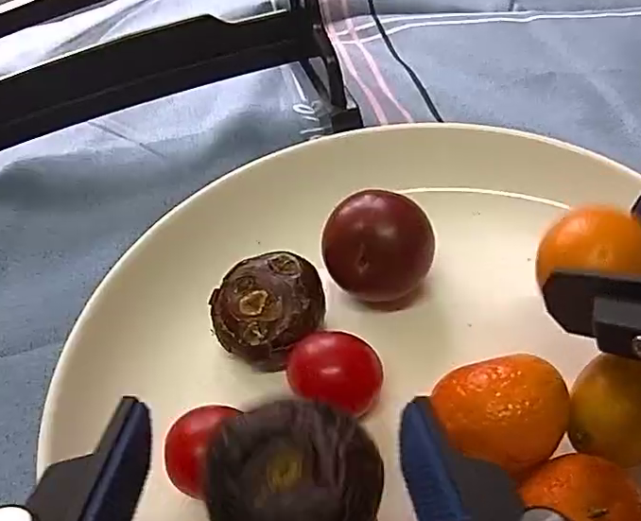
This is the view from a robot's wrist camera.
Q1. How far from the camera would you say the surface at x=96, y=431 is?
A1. 17.4 centimeters

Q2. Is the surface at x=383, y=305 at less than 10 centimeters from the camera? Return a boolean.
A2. false

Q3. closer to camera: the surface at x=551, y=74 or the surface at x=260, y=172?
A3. the surface at x=260, y=172

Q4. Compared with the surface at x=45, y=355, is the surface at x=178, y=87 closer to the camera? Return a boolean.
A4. false

